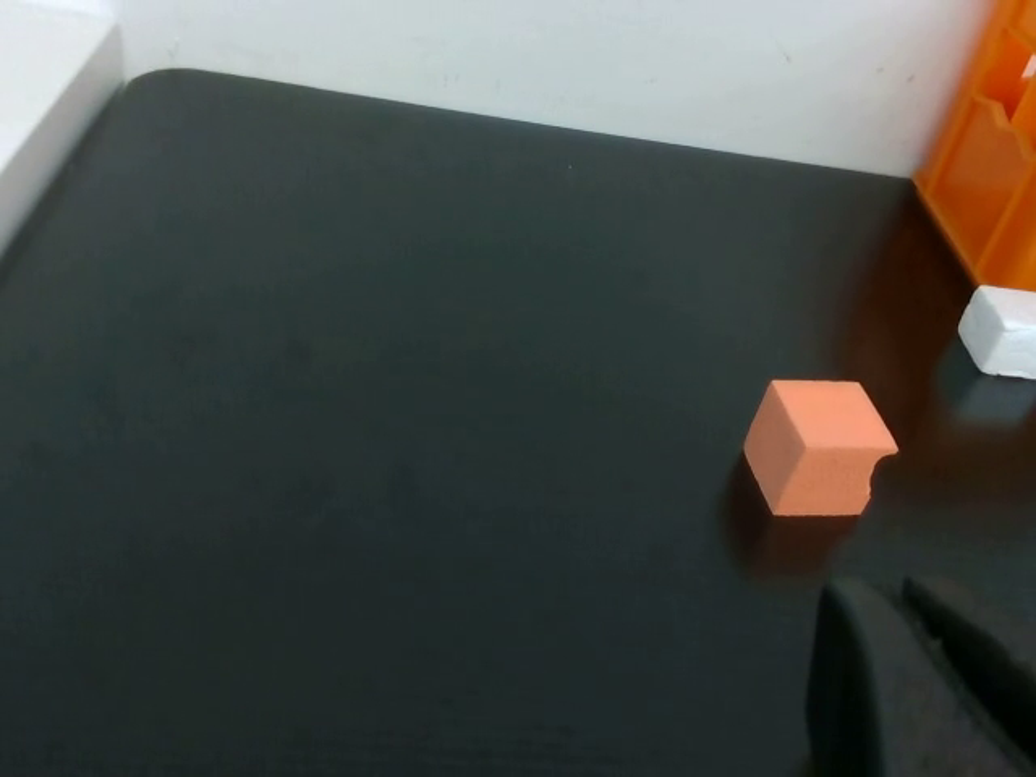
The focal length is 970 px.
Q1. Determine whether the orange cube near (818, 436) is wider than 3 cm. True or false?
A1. True.

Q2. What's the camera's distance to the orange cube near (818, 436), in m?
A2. About 0.369 m.

